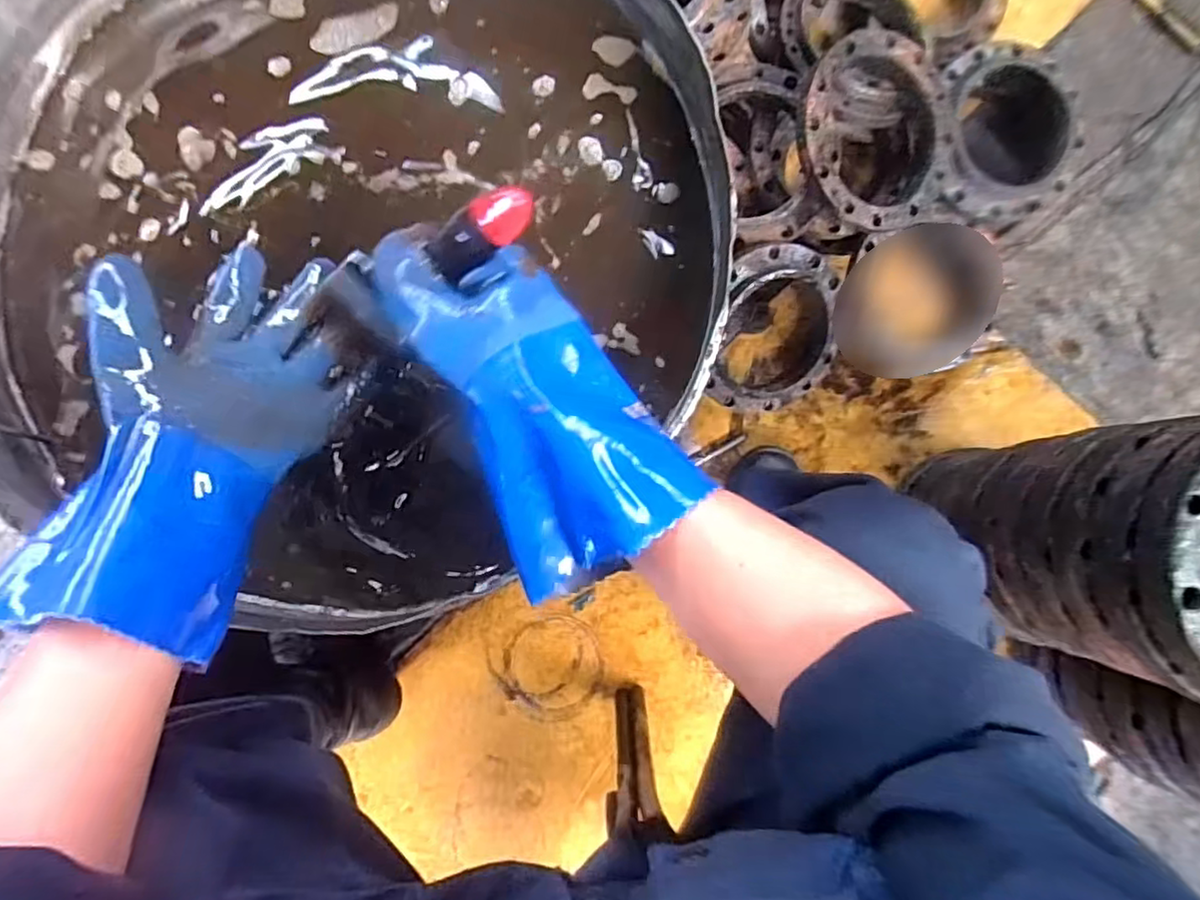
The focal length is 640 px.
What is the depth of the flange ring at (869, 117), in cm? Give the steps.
Edges: (873, 25), (872, 232)
Physical span: about 22.6 cm
Span in pixels = sqrt((873 - 872)^2 + (232 - 25)^2) = 207 px
Distance = focal length * physical span / span in pixels = 640 * 22.6 / 207 = 69.9 cm
